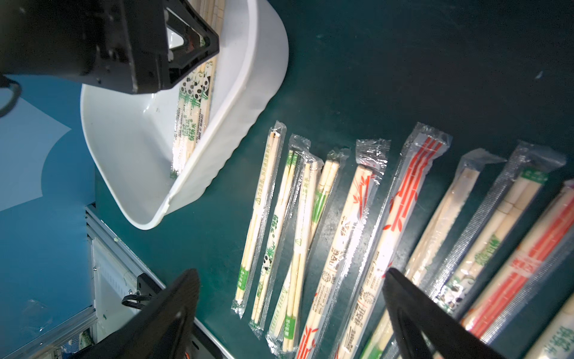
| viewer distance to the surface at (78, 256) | 45.3 cm. |
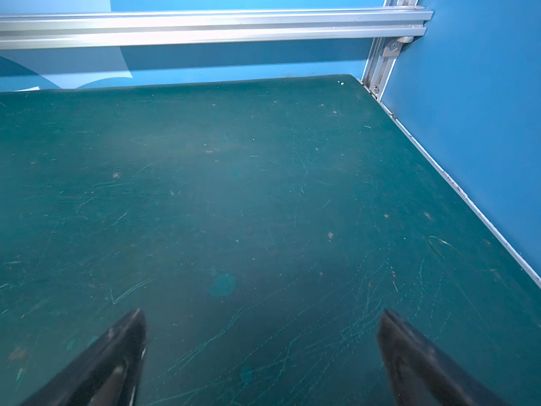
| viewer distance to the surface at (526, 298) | 20.5 cm. |
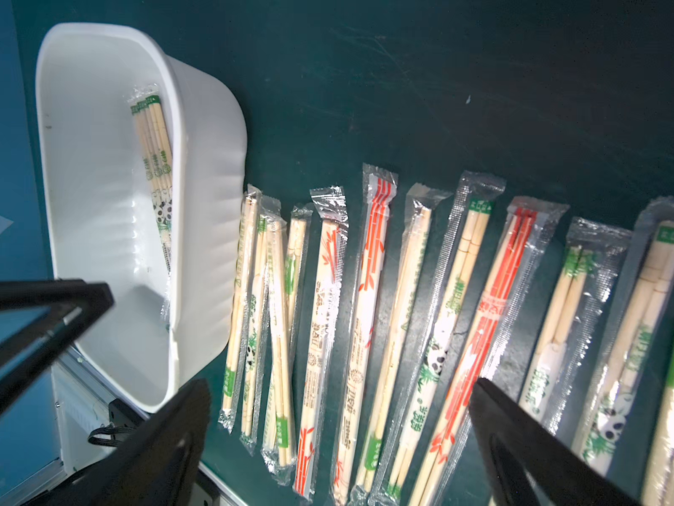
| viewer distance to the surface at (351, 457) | 21.8 cm. |
